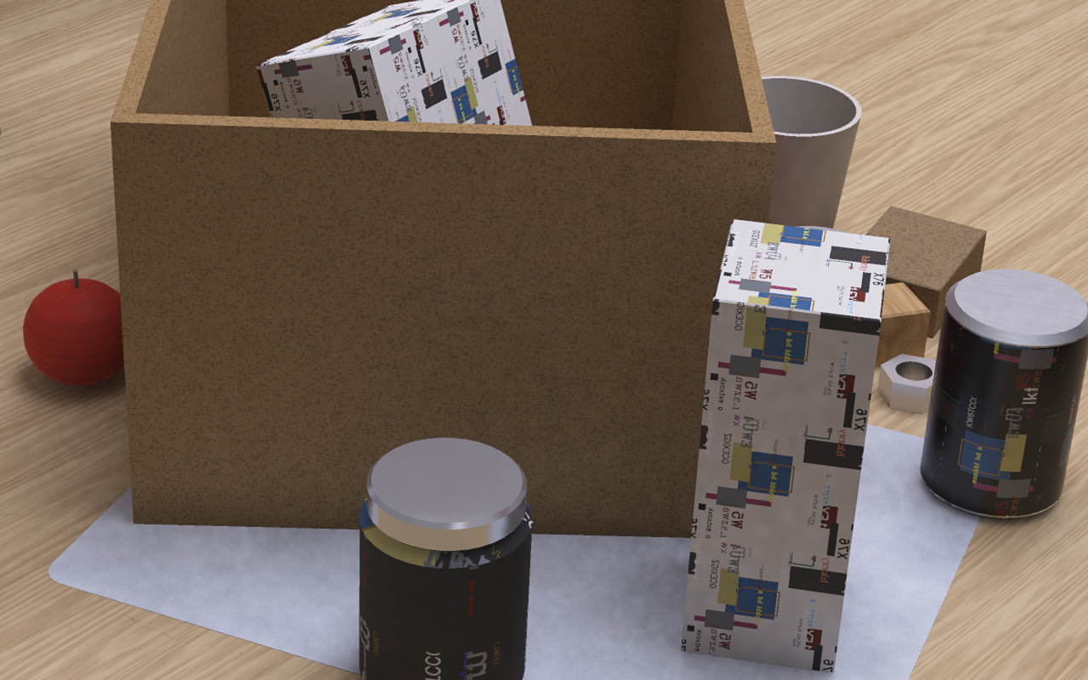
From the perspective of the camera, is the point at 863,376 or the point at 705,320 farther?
the point at 705,320

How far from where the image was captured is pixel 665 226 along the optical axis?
1080 mm

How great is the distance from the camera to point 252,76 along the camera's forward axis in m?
1.46

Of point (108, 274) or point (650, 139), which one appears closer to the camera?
point (650, 139)

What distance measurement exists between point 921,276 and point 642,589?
12.47 inches

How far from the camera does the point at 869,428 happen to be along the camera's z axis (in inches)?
49.79

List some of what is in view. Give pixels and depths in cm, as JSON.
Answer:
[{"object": "jar", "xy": [444, 563], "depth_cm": 99.3}, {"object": "box", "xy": [782, 442], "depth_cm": 102.4}]

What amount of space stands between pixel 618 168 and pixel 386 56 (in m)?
0.14

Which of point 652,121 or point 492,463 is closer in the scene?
point 492,463

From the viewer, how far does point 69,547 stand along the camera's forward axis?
114.1 centimetres

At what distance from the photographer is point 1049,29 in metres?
1.76

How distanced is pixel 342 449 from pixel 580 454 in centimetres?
11.6

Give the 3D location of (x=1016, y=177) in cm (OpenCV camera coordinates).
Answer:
(31.1, -10.7, 153.8)

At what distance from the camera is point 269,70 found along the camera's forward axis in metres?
1.15

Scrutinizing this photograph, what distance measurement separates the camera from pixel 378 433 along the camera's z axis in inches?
44.70

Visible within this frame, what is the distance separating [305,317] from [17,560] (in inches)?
7.36

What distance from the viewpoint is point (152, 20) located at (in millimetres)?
1148

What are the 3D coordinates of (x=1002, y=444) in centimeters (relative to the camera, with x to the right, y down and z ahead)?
(22.9, 5.2, 116.8)
